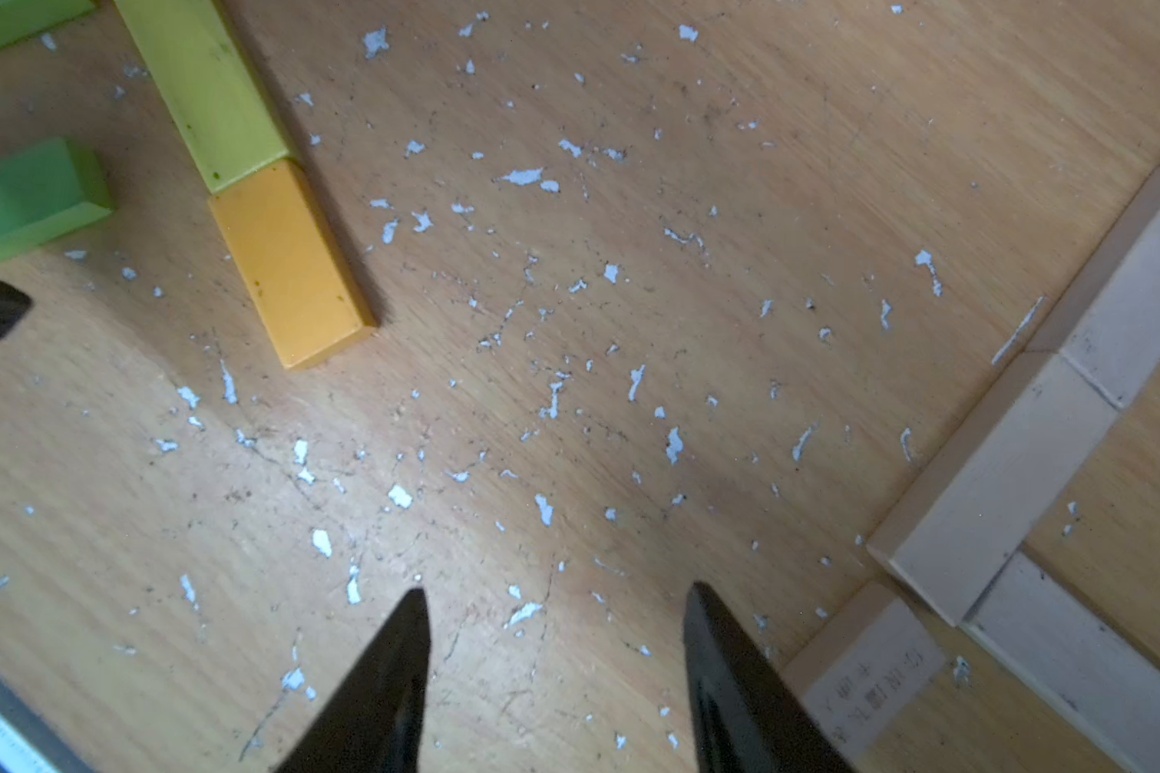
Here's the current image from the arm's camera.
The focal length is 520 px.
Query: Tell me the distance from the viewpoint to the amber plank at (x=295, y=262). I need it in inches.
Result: Looks like 6.6 inches.
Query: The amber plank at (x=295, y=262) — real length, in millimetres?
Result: Probably 61 millimetres.
